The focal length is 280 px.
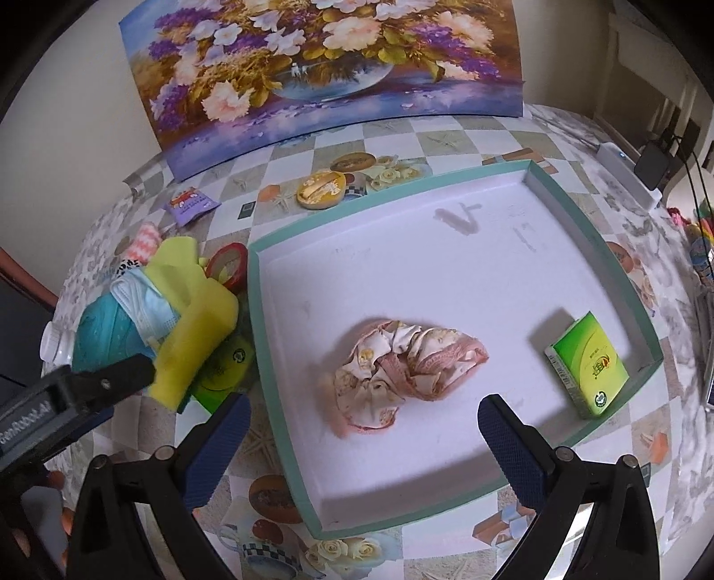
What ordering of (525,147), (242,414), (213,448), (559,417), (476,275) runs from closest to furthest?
(213,448) < (242,414) < (559,417) < (476,275) < (525,147)

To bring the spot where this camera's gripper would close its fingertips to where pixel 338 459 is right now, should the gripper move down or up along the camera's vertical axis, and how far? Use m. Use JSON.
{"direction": "down", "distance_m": 0.061}

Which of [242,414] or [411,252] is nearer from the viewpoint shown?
[242,414]

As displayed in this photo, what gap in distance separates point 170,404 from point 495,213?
1.020ft

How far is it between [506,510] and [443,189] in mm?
266

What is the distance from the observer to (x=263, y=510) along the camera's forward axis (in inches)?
6.20

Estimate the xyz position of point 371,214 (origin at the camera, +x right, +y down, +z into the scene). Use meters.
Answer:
(0.009, -0.087, 0.230)

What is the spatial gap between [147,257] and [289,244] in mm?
194

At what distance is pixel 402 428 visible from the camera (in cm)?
16.7

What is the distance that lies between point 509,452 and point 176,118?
0.539 m

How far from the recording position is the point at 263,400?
0.193 m

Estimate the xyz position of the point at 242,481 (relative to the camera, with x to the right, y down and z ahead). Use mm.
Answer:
(-92, 129, 169)

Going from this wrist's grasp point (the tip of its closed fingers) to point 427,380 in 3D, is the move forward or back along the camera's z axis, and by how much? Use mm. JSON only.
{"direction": "forward", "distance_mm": 22}

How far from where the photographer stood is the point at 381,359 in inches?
6.49

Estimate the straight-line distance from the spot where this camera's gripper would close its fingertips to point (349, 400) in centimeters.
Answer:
3.2

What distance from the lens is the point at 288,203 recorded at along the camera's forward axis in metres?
0.273

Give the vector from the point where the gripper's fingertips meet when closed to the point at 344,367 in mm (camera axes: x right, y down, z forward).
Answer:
(-11, -4, 34)

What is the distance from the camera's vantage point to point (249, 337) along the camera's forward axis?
21.6cm

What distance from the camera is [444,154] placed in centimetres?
26.4

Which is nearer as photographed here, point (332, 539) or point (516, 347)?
point (332, 539)

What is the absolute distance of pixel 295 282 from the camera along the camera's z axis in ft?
0.740

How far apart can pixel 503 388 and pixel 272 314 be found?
0.183 metres

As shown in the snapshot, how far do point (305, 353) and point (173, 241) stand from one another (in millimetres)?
197

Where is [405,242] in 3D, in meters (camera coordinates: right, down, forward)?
(0.037, -0.059, 0.222)

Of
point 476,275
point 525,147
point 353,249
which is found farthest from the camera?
point 525,147

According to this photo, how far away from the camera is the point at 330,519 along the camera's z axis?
0.485 feet

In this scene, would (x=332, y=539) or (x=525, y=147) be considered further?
(x=525, y=147)
